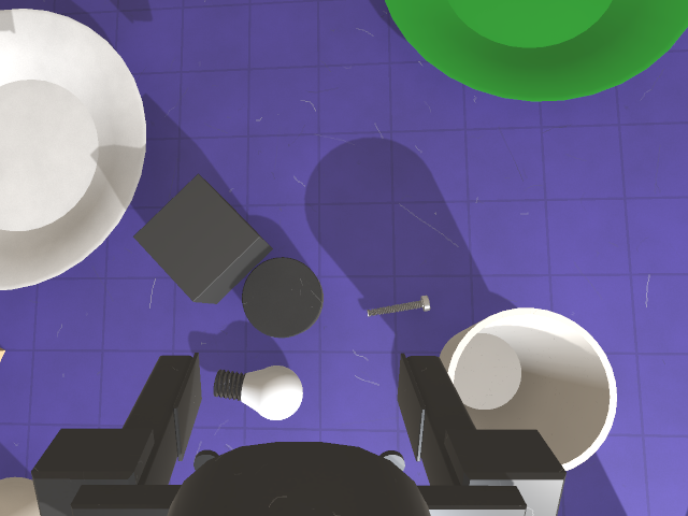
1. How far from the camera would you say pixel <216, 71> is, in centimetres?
33.2 cm.
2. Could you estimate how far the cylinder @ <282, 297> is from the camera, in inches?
11.4 in.
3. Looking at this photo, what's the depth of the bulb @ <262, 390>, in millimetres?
279 mm.
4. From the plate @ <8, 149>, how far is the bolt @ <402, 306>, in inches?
11.2 in.
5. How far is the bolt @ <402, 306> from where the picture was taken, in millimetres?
308 mm.
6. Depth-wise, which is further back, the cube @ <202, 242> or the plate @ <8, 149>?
The plate.
